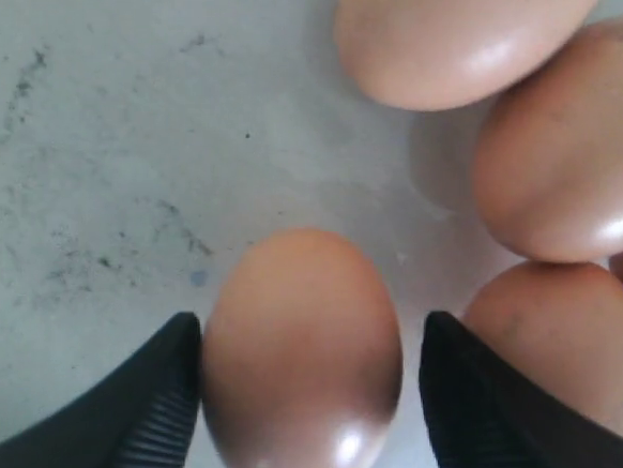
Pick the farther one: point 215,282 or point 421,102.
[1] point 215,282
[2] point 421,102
1
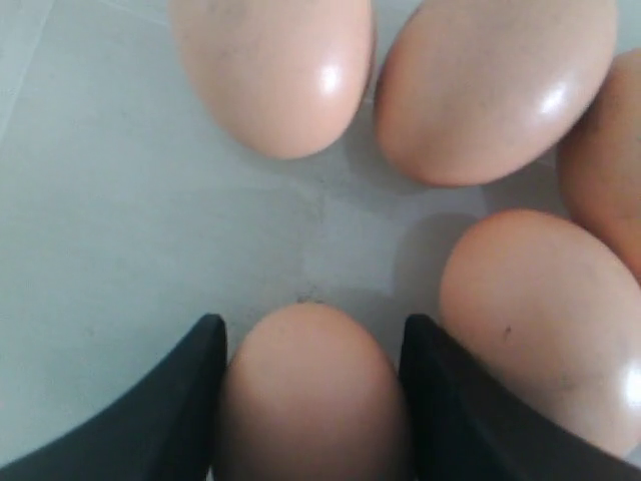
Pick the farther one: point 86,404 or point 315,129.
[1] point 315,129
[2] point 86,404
2
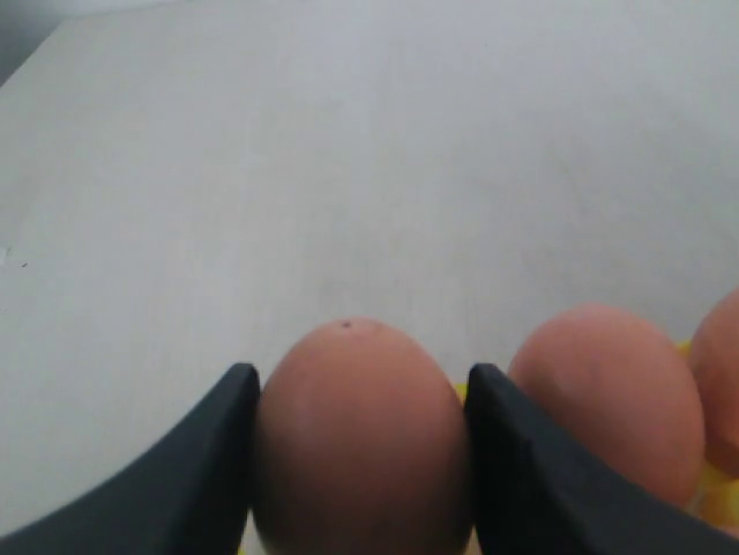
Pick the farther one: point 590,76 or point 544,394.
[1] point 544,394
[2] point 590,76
2
